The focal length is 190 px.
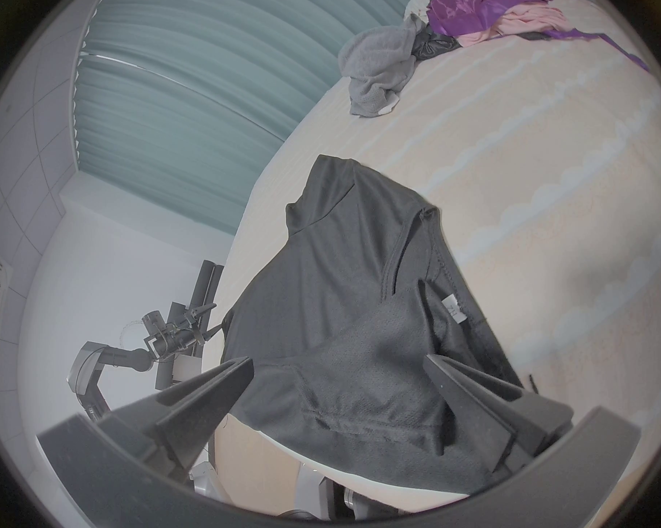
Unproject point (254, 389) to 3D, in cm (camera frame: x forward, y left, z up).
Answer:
(26.0, 12.6, -20.5)

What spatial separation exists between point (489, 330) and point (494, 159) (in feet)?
0.443

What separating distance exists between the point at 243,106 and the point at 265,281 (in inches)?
62.98

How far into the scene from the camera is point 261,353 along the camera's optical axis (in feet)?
0.928

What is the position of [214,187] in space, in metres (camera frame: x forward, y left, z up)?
(1.839, 1.313, 0.868)

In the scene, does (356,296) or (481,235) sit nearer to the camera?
(481,235)

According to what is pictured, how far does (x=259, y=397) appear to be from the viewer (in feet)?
0.780

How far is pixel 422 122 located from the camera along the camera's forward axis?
0.190m

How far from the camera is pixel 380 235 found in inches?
6.99

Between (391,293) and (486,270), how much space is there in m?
0.073

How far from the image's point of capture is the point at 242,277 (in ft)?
1.860

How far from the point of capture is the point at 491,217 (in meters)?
0.106

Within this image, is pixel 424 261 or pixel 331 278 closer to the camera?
pixel 424 261

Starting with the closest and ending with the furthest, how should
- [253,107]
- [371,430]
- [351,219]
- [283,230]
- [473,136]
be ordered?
[371,430]
[473,136]
[351,219]
[283,230]
[253,107]

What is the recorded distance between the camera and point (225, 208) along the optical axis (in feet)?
6.951

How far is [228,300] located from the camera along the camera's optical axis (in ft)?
2.057

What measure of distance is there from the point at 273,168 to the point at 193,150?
126.8cm

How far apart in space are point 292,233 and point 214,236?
251.1cm

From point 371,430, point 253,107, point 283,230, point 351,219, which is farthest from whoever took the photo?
point 253,107

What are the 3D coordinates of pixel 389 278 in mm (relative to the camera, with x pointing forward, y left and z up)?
(154, -50, -12)

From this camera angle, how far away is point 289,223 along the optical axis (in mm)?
343

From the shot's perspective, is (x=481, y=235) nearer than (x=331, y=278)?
Yes

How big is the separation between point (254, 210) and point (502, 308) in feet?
3.059
